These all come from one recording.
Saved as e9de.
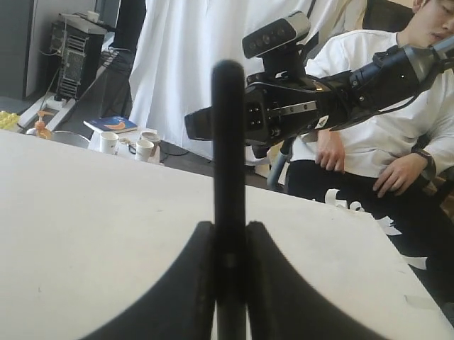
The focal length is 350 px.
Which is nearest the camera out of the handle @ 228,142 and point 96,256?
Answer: The handle @ 228,142
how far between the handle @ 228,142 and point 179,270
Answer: 0.04 meters
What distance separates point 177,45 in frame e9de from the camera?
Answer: 1.98 meters
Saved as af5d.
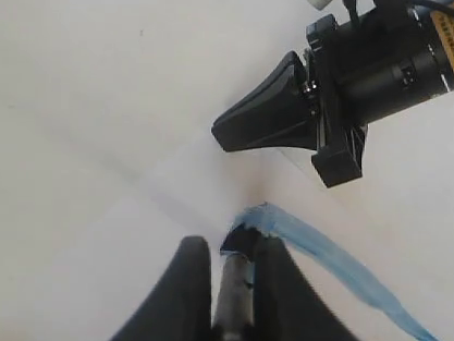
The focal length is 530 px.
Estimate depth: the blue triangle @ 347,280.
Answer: 0.35 meters
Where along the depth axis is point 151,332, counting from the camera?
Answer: 0.08 meters
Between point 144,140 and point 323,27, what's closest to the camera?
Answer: Point 323,27
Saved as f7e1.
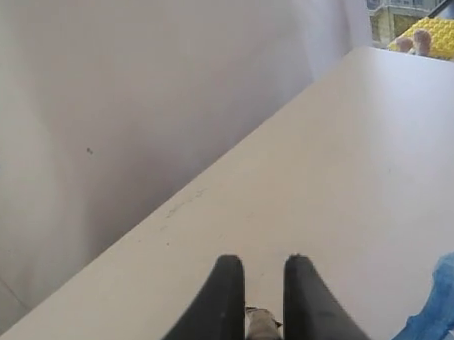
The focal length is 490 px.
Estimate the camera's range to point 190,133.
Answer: 0.82 meters
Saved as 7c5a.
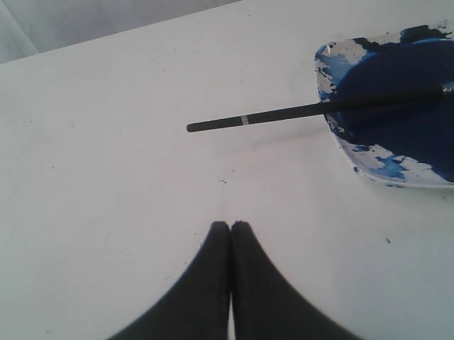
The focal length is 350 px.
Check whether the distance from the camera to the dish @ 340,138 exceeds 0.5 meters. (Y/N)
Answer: N
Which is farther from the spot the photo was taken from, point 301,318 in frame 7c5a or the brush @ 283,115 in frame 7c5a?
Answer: The brush @ 283,115 in frame 7c5a
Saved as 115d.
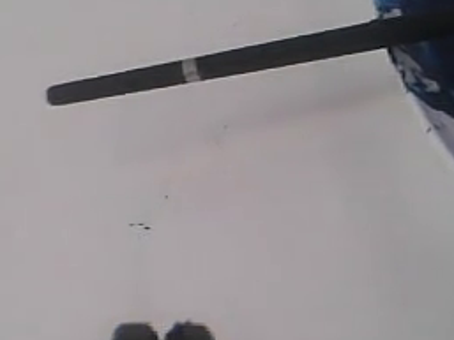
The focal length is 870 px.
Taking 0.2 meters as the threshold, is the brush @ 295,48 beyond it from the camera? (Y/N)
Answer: Y
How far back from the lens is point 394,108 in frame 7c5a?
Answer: 0.33 meters
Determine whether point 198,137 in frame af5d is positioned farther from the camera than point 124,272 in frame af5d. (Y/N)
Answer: Y
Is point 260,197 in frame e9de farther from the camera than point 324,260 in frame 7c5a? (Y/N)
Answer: Y
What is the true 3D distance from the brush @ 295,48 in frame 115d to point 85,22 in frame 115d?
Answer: 0.15 meters
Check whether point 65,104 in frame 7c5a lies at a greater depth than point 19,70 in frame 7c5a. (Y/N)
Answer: N
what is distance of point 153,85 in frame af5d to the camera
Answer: 0.37 meters
